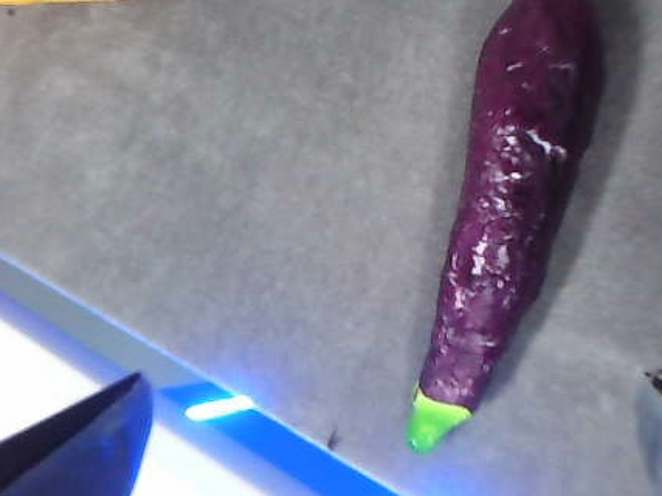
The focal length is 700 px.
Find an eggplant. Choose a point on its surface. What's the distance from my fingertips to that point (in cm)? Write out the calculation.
Where the fingertips would meet: at (399, 390), depth ≈ 13.4 cm
Eggplant: at (537, 86), depth ≈ 21.6 cm
Forward = object depth - fingertip depth = 21.6 - 13.4 = 8.2 cm
Right of the fingertips ≈ 4.2 cm
Down from the fingertips ≈ -7.8 cm
Total distance = sqrt(forward^2 + right^2 + down^2) = sqrt(8.2^2 + 4.2^2 + (-7.8)^2) = 12.1 cm
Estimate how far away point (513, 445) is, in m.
0.264
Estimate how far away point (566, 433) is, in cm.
25.7
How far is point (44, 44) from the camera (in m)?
0.344
